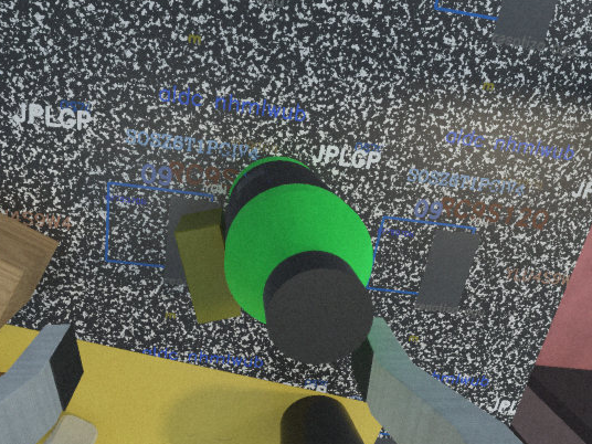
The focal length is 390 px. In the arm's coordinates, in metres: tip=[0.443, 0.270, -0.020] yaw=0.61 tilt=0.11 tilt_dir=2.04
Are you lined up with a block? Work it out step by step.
Block: at (205, 264)
Where the gripper would land: (222, 282)
Offset right in the picture: about -0.008 m
Offset up in the picture: about 0.011 m
Picture right, in the arm's axes = (cos(yaw), sin(yaw)) = (cos(0.61), sin(0.61)) = (0.820, 0.573)
Picture up, in the arm's axes = (-sin(yaw), cos(yaw)) = (-0.573, 0.820)
Move = offset right * picture right + offset up * picture up = -0.008 * (0.820, 0.573) + 0.011 * (-0.573, 0.820) = (-0.013, 0.004) m
Goal = tip + move = (0.443, 0.270) + (-0.013, 0.004) = (0.430, 0.274) m
Length of the move = sqrt((-0.013)^2 + 0.004^2) = 0.014 m
Lined up (within 0.02 m)? 0.014 < 0.02, so yes
